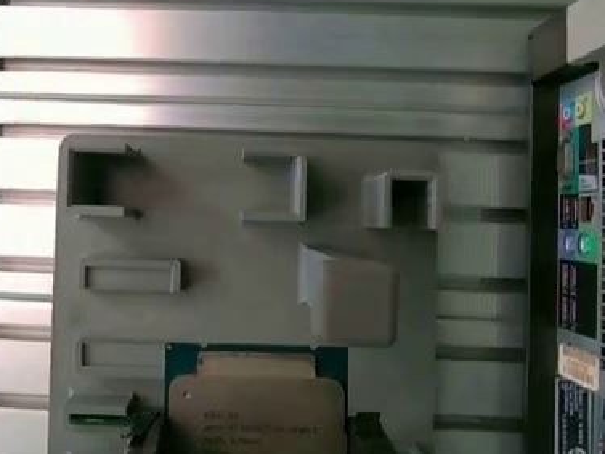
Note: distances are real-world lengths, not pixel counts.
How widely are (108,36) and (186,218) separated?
11.9cm

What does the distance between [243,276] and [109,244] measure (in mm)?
79

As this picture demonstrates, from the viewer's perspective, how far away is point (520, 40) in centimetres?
38.4

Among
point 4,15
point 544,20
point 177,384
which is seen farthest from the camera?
point 544,20

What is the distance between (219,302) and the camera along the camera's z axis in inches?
14.31

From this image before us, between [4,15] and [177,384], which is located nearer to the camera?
[177,384]

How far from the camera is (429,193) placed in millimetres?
341

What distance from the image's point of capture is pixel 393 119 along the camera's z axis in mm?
378

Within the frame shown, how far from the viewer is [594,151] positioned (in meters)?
0.33

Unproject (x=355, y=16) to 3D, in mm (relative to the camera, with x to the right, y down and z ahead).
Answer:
(31, -124, 375)

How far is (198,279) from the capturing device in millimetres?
362

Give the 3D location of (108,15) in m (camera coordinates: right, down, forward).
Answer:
(-0.115, -0.126, 0.362)

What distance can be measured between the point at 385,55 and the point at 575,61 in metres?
0.10

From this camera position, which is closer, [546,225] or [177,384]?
[177,384]

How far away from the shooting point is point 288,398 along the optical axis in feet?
0.51

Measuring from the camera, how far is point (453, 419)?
383 millimetres

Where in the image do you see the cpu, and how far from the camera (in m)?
[255, 440], 0.154 m

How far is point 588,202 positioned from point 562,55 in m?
0.08
